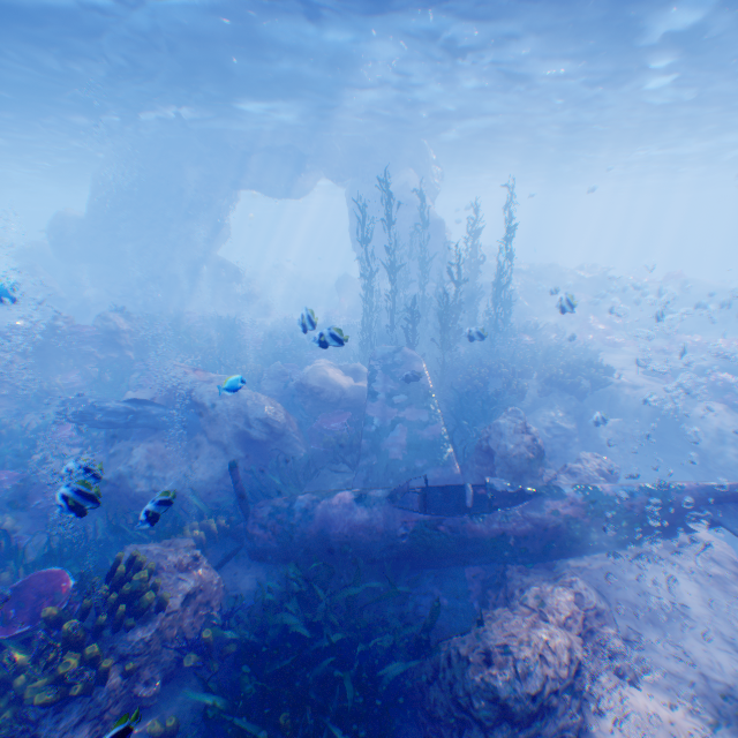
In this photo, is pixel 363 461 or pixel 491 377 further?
pixel 491 377

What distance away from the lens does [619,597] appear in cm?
598

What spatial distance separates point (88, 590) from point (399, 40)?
56.9ft

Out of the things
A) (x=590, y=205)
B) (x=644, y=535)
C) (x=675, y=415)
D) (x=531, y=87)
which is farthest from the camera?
(x=590, y=205)

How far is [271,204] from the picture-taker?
6544cm

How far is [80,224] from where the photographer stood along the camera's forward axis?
27359 mm

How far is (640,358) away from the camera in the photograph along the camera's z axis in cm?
1995

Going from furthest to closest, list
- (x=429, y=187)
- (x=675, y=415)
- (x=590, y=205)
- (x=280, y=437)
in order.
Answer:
1. (x=590, y=205)
2. (x=429, y=187)
3. (x=675, y=415)
4. (x=280, y=437)

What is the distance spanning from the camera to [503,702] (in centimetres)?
397

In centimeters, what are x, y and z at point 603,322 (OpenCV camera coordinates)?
(1621, -323, 2548)

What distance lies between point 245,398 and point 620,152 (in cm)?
3615

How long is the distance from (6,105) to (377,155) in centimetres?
1975

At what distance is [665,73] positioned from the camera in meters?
15.8

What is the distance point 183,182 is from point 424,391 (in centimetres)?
2411

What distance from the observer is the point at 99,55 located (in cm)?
1375

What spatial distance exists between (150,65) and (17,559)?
17.4 meters

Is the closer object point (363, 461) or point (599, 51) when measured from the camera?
point (363, 461)

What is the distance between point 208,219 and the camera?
27734 mm

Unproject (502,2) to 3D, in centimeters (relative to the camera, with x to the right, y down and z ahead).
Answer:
(398, -1093, 1102)

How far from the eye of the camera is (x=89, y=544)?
7.97 metres

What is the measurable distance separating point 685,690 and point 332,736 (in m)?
4.51

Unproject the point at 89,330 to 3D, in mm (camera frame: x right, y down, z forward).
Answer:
(-11349, -1568, 14977)

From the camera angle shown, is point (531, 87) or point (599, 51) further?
point (531, 87)
